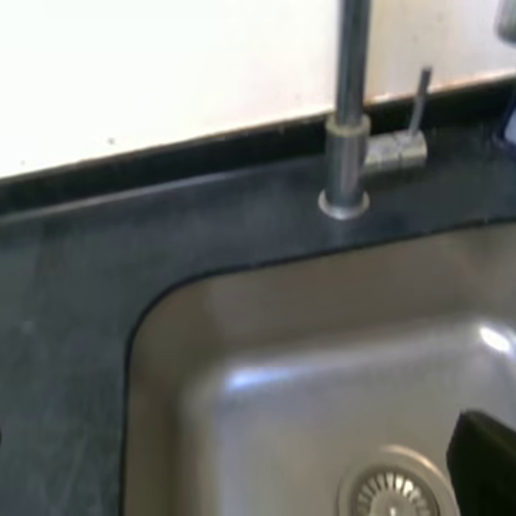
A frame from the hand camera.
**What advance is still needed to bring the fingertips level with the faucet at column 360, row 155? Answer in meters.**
roughly 0.336 meters

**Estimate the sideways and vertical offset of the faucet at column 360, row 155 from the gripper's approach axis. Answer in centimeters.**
right 11.3 centimeters; down 3.5 centimeters

